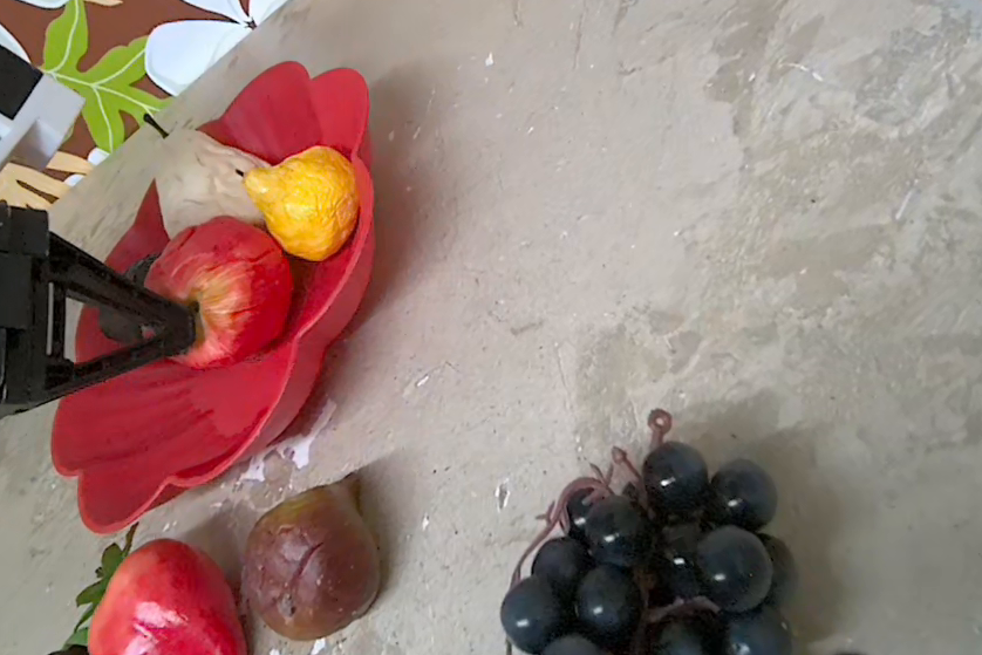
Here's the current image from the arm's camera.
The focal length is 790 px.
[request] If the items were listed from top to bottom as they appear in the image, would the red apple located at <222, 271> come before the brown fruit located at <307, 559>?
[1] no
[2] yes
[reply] 2
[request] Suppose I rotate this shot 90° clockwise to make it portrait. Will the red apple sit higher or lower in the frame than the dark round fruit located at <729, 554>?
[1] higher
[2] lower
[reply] 1
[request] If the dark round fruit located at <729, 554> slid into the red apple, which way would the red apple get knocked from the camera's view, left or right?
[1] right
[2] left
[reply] 2
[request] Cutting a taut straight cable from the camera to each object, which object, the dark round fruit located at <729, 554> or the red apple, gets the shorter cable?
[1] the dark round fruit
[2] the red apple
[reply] 1
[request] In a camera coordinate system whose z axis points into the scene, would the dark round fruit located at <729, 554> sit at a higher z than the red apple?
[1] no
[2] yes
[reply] 1
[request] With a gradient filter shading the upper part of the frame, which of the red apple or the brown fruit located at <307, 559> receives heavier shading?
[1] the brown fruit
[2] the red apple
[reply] 2
